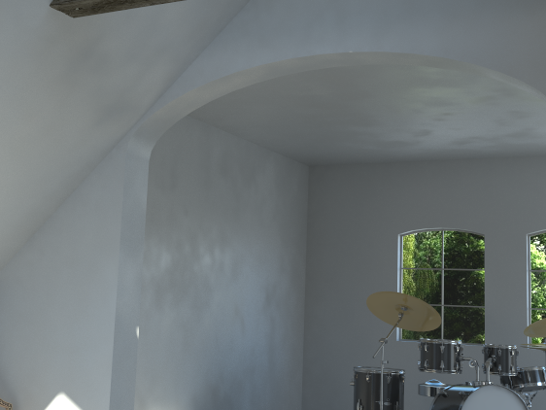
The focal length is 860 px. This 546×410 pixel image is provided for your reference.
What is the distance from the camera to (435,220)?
9724mm

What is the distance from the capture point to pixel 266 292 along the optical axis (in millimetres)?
9374

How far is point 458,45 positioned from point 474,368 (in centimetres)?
561

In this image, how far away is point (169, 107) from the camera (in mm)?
5290

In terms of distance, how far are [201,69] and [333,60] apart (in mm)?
811

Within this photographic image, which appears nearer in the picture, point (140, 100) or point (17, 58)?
point (17, 58)

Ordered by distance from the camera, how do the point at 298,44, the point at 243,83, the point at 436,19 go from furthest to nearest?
1. the point at 243,83
2. the point at 298,44
3. the point at 436,19

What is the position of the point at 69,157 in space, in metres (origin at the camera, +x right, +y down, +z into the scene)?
(-1.24, -0.29, 5.16)

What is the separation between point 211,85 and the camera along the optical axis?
17.0 feet

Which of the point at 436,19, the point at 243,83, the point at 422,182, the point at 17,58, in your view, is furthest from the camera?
the point at 422,182

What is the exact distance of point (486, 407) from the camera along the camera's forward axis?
22.9 feet

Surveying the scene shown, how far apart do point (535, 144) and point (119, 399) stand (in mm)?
5271

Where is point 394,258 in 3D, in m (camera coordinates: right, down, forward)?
(1.37, 0.60, 9.87)

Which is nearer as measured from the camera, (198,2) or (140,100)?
(198,2)

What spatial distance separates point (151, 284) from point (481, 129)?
3.38 meters

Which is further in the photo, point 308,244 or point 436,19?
point 308,244

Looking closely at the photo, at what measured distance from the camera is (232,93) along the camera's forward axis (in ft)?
23.3

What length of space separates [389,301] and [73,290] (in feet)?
9.39

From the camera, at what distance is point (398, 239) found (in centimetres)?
991

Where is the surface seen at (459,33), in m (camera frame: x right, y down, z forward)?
(0.96, -0.89, 4.50)

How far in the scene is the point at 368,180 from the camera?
10123mm

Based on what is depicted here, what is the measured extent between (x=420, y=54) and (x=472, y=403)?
3433mm

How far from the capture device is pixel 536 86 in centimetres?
430
